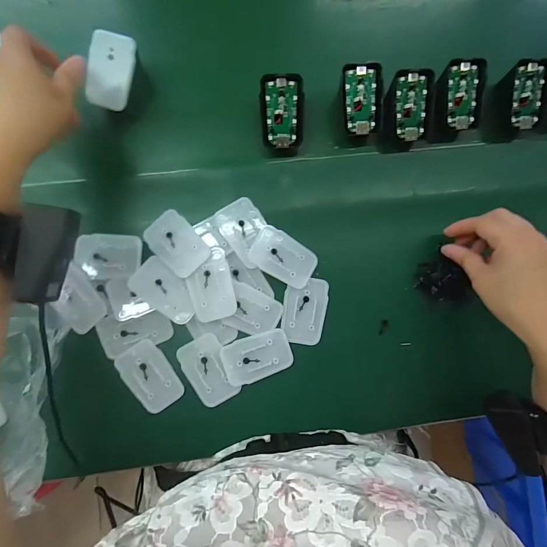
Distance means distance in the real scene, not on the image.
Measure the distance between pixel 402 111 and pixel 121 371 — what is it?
0.39 metres

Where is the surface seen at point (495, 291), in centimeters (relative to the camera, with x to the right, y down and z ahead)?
(19.4, 1.6, 29.0)

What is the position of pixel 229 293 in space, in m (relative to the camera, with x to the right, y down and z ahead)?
(-0.044, 0.020, 0.331)

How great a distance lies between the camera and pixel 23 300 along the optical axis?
23.2 cm

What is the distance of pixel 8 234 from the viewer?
22.6cm

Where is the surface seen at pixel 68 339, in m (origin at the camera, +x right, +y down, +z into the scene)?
(-0.212, 0.068, 0.342)

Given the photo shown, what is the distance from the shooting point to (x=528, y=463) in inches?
11.39

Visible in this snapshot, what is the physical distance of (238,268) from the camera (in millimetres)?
348

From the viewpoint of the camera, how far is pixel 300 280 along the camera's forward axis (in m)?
0.35

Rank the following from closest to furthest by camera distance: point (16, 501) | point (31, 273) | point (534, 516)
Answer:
point (31, 273) → point (16, 501) → point (534, 516)

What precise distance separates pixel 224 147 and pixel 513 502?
0.79 meters

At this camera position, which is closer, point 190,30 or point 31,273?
point 31,273

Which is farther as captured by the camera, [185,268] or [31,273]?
[185,268]

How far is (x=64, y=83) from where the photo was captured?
270 mm

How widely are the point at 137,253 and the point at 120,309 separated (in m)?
0.06

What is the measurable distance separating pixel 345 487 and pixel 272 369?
6.18 inches

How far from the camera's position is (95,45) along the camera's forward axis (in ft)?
1.05

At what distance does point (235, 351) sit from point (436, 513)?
209mm

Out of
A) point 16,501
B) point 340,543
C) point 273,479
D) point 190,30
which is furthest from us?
point 190,30

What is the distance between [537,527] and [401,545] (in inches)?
13.94

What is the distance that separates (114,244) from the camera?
1.097 feet

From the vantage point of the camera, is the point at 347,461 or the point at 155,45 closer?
the point at 347,461

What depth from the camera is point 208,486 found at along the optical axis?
0.664ft
